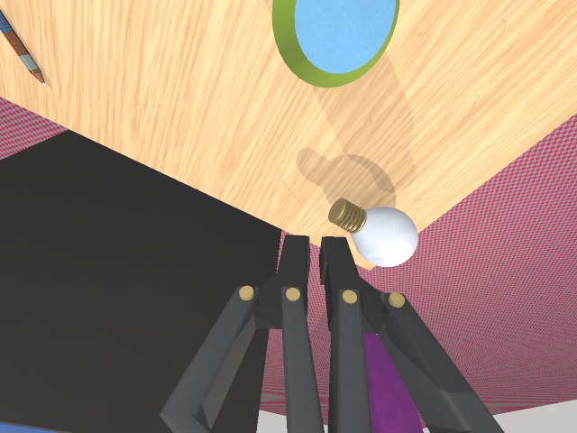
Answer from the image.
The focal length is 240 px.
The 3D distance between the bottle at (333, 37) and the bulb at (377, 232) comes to 16.8 centimetres.
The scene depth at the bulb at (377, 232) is 21.4 centimetres.
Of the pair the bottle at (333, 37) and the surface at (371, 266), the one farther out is the surface at (371, 266).
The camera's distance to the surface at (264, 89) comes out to 19.1 centimetres.
